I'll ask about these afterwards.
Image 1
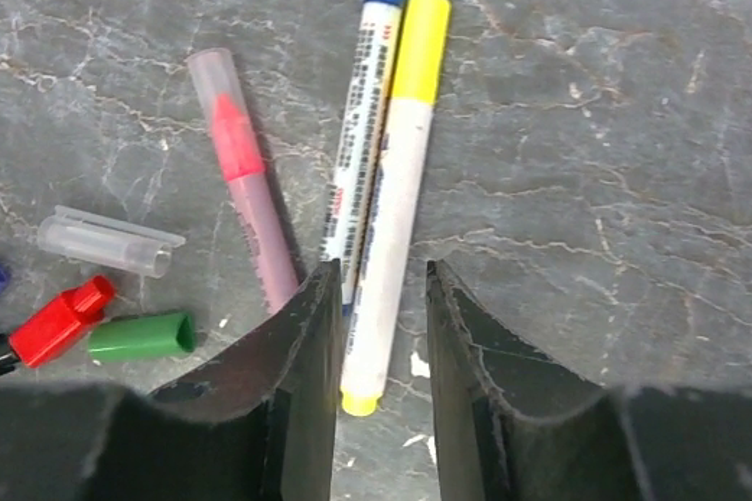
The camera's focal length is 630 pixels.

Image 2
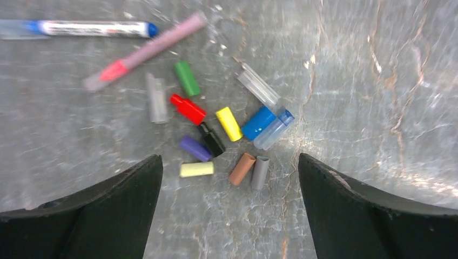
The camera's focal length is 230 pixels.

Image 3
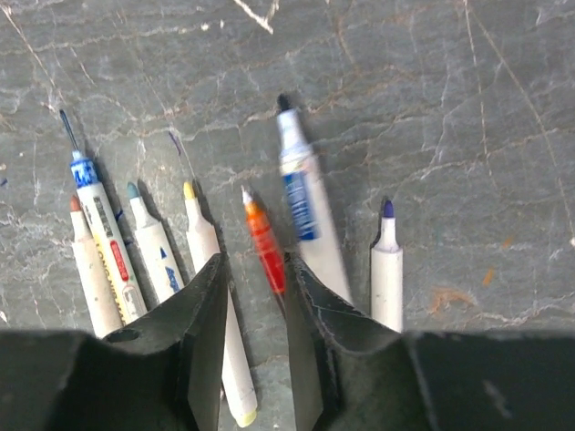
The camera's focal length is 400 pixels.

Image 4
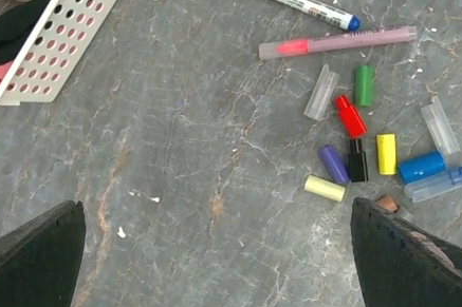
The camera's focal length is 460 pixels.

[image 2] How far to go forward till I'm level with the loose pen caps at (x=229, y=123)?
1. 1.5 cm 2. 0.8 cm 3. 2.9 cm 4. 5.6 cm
4
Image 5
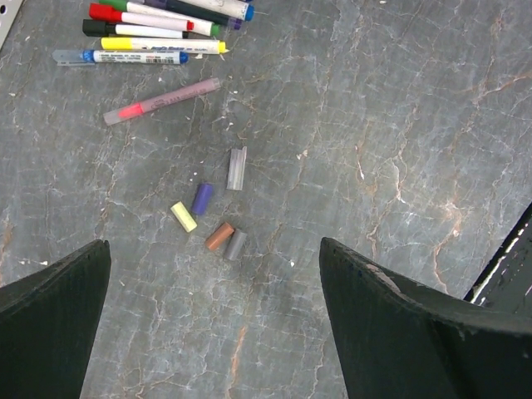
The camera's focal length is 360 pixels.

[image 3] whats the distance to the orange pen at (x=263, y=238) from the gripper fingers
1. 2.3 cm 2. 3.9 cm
1
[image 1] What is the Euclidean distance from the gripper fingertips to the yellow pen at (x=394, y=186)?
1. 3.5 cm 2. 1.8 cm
1
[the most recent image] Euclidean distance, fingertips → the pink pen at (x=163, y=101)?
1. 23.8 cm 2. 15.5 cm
1
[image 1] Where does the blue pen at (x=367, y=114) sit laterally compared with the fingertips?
Left 0.5 cm
